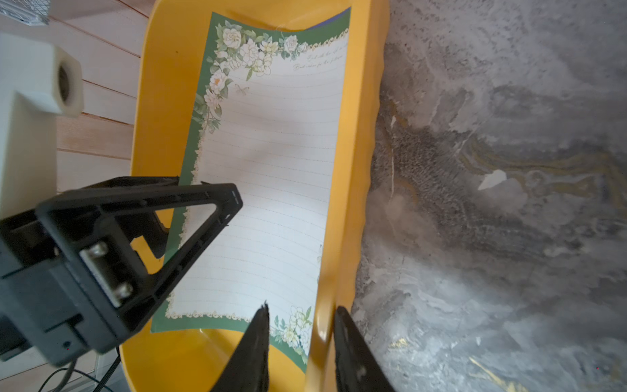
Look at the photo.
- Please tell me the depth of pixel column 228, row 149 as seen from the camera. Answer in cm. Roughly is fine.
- approximately 20 cm
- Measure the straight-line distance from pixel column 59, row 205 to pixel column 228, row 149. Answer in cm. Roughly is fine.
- approximately 12 cm
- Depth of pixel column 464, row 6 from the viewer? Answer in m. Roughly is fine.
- approximately 0.13 m
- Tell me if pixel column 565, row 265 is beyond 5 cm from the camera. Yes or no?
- yes
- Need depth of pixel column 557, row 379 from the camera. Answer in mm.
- approximately 109 mm
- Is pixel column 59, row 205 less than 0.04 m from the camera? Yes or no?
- no
